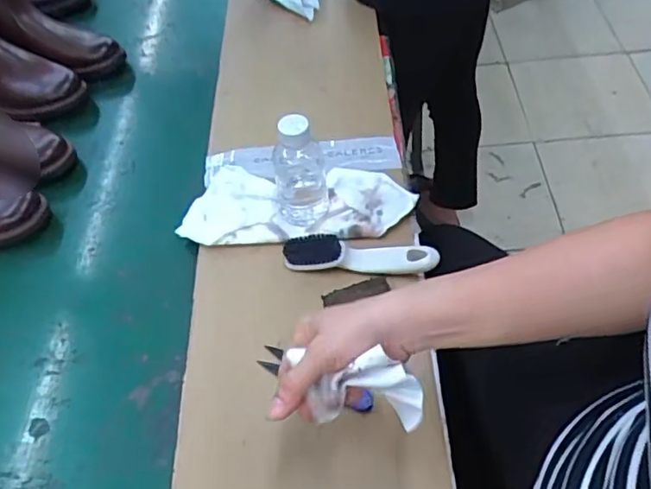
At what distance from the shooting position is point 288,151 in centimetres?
60.3

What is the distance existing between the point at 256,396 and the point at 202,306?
12.1 cm

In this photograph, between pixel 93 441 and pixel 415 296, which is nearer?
pixel 415 296

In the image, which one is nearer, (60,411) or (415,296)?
(415,296)

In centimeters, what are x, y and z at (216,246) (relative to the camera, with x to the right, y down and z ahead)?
(-12.3, 0.2, 65.9)

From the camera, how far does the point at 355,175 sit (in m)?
0.702

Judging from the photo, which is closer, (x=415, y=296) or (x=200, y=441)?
(x=415, y=296)

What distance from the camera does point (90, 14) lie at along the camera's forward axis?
1.083 meters

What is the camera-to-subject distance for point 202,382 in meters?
0.579

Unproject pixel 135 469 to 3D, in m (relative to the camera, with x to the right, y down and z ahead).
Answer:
(-0.183, 0.217, 0.563)

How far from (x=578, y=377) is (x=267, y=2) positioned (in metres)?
0.727

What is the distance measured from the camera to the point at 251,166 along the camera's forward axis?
735 millimetres

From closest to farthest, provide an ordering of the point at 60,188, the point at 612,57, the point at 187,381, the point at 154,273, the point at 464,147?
the point at 187,381 → the point at 154,273 → the point at 60,188 → the point at 464,147 → the point at 612,57

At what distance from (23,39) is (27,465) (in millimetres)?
666

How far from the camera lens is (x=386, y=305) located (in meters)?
0.425

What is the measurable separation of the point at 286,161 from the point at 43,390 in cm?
35.3

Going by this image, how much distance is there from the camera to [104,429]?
58.8 centimetres

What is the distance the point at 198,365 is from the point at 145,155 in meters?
0.395

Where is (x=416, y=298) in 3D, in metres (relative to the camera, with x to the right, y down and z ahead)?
(0.066, 0.039, 0.425)

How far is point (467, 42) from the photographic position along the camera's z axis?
106.5 centimetres

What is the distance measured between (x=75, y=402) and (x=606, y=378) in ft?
1.668

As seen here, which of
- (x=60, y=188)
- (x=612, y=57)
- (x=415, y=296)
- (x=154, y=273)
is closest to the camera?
(x=415, y=296)

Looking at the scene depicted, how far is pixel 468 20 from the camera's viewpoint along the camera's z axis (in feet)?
3.293
